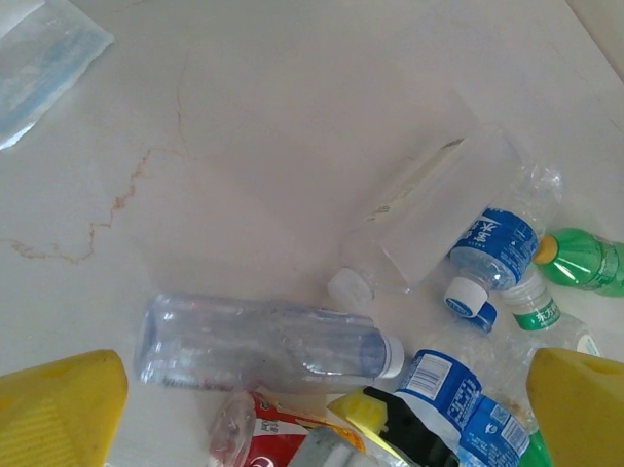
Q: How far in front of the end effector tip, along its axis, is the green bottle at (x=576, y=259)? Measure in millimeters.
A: Approximately 269 millimeters.
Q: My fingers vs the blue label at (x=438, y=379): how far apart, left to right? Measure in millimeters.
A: Right 88 millimeters.
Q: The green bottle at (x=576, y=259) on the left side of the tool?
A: No.
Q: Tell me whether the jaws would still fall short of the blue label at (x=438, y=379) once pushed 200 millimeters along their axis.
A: No.
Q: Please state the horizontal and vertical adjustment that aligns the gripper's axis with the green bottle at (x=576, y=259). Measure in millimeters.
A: Right 247 millimeters, then down 132 millimeters.
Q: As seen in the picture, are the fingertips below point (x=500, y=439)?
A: No.
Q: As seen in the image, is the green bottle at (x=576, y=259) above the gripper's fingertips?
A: Yes.
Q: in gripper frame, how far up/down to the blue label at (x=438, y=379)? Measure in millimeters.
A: Down 169 millimeters.
